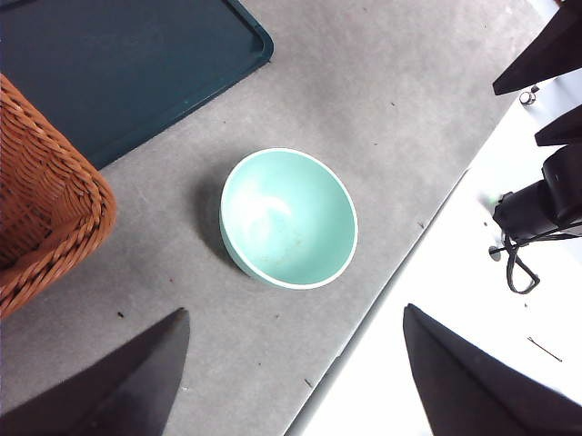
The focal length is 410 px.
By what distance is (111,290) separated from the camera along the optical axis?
0.304m

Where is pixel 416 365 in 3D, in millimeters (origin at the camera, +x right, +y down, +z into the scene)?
(31, 39, 110)

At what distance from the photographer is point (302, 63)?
47.2cm

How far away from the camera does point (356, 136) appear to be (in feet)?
1.542

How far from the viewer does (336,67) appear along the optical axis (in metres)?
0.495

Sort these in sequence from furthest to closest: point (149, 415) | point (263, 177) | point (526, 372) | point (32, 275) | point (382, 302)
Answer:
point (526, 372), point (382, 302), point (263, 177), point (32, 275), point (149, 415)

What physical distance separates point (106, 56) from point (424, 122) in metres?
0.370

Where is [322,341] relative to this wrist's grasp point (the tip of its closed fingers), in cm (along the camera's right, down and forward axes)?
(2.0, 7.9, 24.0)

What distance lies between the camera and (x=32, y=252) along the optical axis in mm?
278

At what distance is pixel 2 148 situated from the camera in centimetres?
27.7

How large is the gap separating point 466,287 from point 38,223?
1.348 feet

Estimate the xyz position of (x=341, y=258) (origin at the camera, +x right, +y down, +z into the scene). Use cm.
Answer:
(3.7, 3.4, 35.1)

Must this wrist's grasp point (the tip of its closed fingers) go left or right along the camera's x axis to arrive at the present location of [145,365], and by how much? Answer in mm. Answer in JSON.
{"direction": "left", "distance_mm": 35}

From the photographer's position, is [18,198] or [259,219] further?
[259,219]

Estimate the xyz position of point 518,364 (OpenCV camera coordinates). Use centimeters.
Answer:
(24.1, 16.0, 45.3)

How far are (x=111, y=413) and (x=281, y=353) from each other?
0.274 m

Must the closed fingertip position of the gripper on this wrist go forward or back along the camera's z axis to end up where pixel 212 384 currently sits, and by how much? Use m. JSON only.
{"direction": "forward", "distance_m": 0.189}

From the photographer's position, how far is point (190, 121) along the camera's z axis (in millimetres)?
382

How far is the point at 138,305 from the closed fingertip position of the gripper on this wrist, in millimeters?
223

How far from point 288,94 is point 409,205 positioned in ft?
0.599

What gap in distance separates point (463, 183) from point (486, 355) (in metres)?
0.467

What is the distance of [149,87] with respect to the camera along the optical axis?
372 millimetres

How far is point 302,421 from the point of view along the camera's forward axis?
1.091 ft

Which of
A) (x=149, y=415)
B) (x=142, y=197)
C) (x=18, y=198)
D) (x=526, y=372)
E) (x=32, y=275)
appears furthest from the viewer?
(x=526, y=372)

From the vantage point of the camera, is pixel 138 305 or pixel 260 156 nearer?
pixel 138 305

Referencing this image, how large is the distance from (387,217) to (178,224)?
22.2cm

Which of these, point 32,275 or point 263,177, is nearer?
point 32,275
